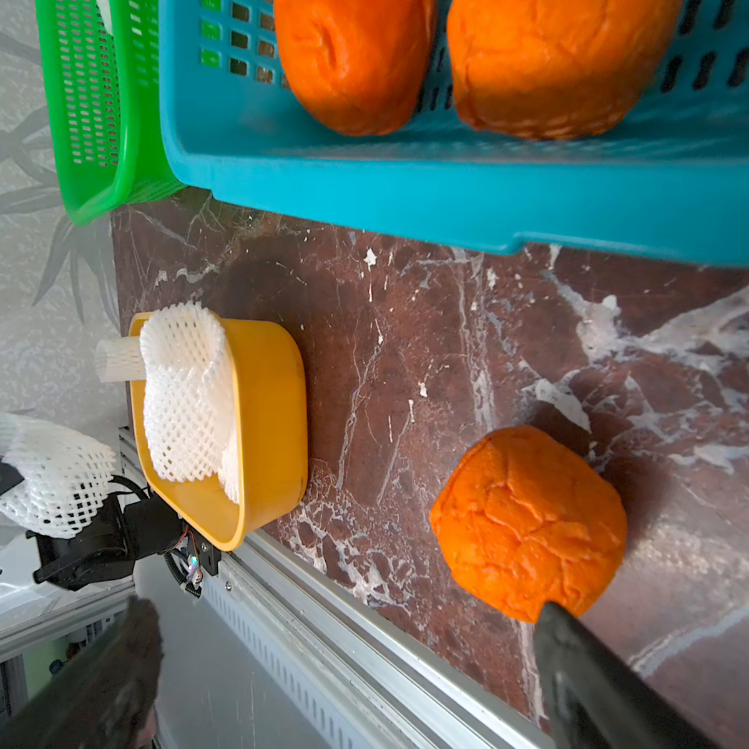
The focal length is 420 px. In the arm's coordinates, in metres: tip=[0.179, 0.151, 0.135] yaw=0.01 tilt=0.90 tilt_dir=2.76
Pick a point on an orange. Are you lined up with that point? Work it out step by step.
Orange: at (528, 518)
Going straight down, the gripper lands at: (516, 510)
Offset right in the picture ≈ 0.003 m
Offset up in the picture ≈ -0.002 m
Picture right, in the arm's axes = (cos(yaw), sin(yaw)) = (cos(0.01), sin(0.01)) = (1.000, 0.010)
Picture up, in the arm's axes = (-sin(yaw), cos(yaw)) = (-0.010, 1.000)
Move = offset right * picture right + offset up * picture up = 0.003 * (1.000, 0.010) + (-0.002) * (-0.010, 1.000) = (0.003, -0.002) m
Goal = tip + move = (0.179, 0.151) + (0.003, -0.002) = (0.182, 0.149) m
Distance to move = sqrt(0.003^2 + (-0.002)^2) = 0.004 m
Lined up (within 0.02 m)? 0.004 < 0.02, so yes
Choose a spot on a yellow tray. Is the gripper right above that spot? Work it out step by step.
Yellow tray: at (266, 357)
Going straight down, the gripper lands at: (516, 510)
Offset right in the picture ≈ -0.186 m
Offset up in the picture ≈ 0.031 m
Picture right, in the arm's axes = (cos(yaw), sin(yaw)) = (cos(0.01), sin(0.01)) = (1.000, 0.010)
Picture up, in the arm's axes = (-sin(yaw), cos(yaw)) = (-0.010, 1.000)
Move = offset right * picture right + offset up * picture up = -0.186 * (1.000, 0.010) + 0.031 * (-0.010, 1.000) = (-0.186, 0.029) m
Goal = tip + move = (0.179, 0.151) + (-0.186, 0.029) = (-0.007, 0.180) m
Distance to move = sqrt((-0.186)^2 + 0.029^2) = 0.188 m
Lined up (within 0.02 m)? 0.188 >= 0.02, so no
